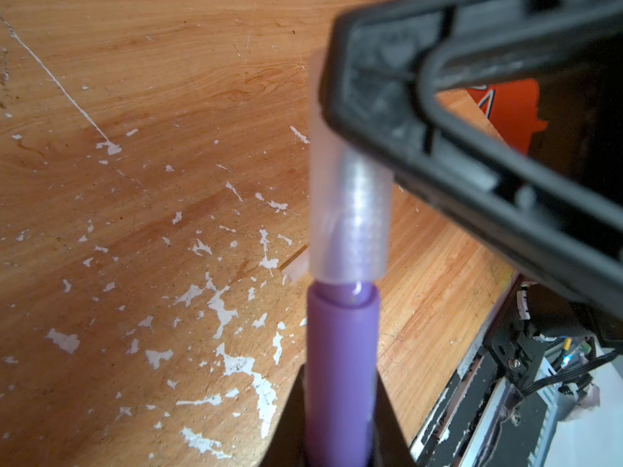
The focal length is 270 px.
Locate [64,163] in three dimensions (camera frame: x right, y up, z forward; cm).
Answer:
(-19.1, 5.1, 22.5)

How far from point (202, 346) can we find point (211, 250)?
0.233 ft

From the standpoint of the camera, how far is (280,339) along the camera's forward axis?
0.235 metres

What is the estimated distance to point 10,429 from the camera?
0.568ft

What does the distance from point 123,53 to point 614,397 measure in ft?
2.333

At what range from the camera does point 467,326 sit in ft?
1.000

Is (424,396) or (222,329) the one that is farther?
(424,396)

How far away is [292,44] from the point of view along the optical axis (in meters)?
0.357

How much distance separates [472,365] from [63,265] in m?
0.388

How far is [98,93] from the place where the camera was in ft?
0.825

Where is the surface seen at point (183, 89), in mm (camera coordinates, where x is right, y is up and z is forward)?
(-128, 137, 281)

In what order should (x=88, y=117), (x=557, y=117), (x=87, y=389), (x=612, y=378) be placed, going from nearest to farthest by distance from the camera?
(x=557, y=117), (x=87, y=389), (x=88, y=117), (x=612, y=378)

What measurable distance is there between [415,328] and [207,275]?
21.0 cm

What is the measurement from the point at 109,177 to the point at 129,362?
0.135 m

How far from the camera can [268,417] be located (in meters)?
0.215

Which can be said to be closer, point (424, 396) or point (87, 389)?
point (87, 389)

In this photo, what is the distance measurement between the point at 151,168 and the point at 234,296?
0.128 m

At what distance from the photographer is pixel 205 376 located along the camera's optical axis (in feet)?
0.691

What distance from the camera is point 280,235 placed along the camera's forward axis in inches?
10.46

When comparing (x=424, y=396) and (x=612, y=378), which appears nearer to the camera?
(x=424, y=396)

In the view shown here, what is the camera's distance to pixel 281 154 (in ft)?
0.968

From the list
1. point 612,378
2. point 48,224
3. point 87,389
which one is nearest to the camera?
point 87,389

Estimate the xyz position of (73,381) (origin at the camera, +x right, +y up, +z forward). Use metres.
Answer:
(-0.149, -0.087, 0.188)
